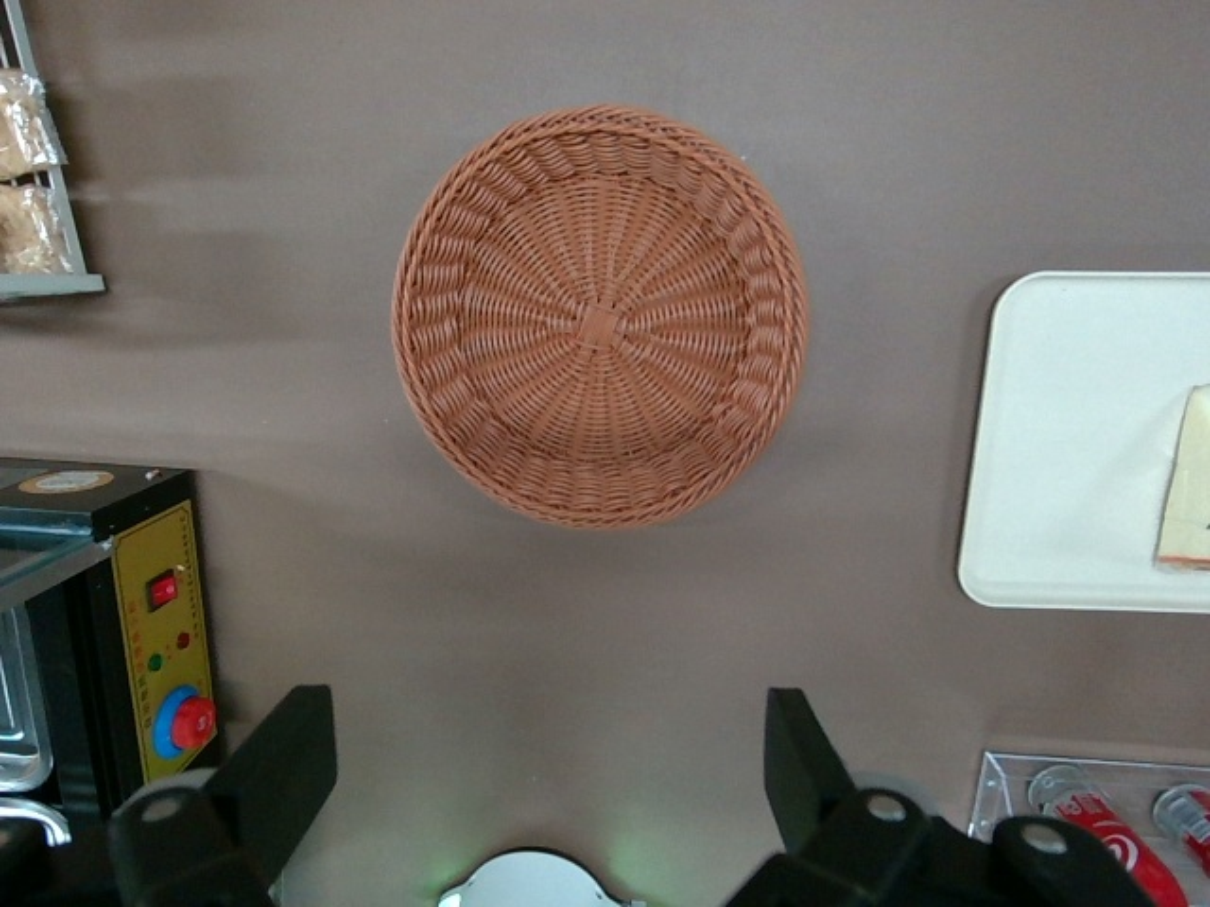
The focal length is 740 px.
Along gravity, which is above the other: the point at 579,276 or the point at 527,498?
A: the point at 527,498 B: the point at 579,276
A
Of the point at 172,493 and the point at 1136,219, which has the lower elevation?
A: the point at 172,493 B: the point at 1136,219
B
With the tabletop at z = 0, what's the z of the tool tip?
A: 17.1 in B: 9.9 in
A
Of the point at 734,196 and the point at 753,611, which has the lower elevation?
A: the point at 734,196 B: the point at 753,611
B
